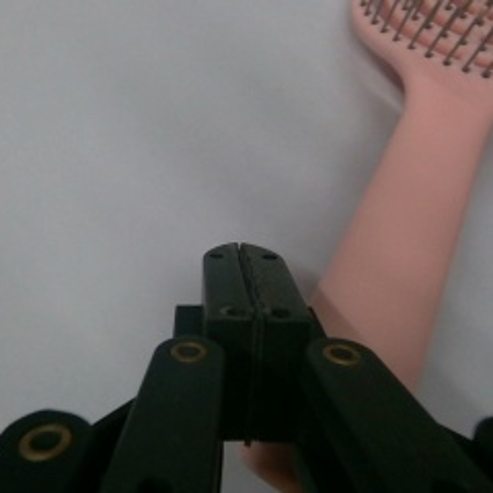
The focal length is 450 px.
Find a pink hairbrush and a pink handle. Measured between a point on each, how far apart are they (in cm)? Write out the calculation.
Pink hairbrush: at (483, 56), depth ≈ 11.9 cm
Pink handle: at (374, 302), depth ≈ 9.0 cm
Offset in the image plane ≈ 7.5 cm
Depth offset = 11.9 − 9.0 = 2.9 cm
Total distance = √(offset in the image plane² + depth offset²) = √(7.5² + 2.9²) = 8.0 cm
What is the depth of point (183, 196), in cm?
12.7
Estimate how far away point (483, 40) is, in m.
0.121
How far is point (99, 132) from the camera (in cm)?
13.5
